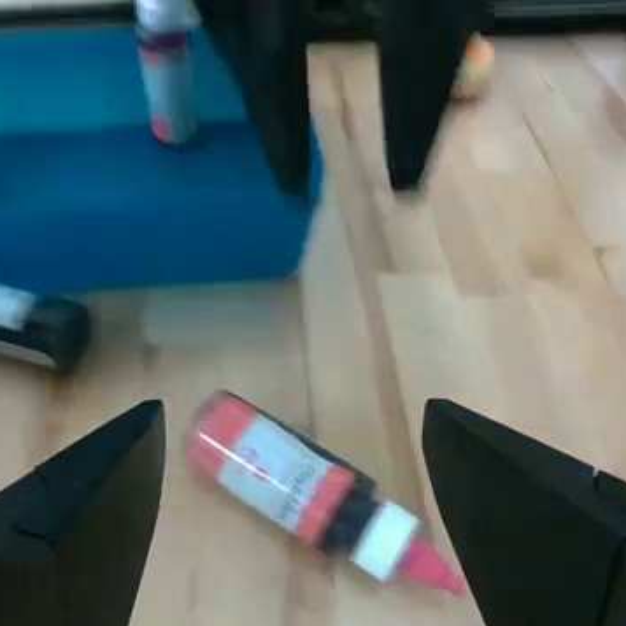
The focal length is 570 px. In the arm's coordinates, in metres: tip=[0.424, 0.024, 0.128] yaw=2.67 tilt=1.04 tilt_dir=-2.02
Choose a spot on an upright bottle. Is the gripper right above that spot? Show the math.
Upright bottle: at (169, 79)
Spot straight below the gripper: (288, 604)
Gap right in the image: about -0.068 m
Gap up in the image: about 0.304 m
Image right, in the arm's axes = (cos(yaw), sin(yaw)) = (cos(2.67), sin(2.67)) = (-0.891, 0.454)
Image up, in the arm's axes = (-sin(yaw), cos(yaw)) = (-0.454, -0.891)
Move = gap right * image right + gap up * image up = -0.068 * (-0.891, 0.454) + 0.304 * (-0.454, -0.891) = (-0.077, -0.302) m
Target = tip + move = (0.424, 0.024) + (-0.077, -0.302) = (0.347, -0.278) m
Distance to move = sqrt((-0.077)^2 + (-0.302)^2) = 0.312 m
Lined up (within 0.02 m)? 0.312 >= 0.02, so no
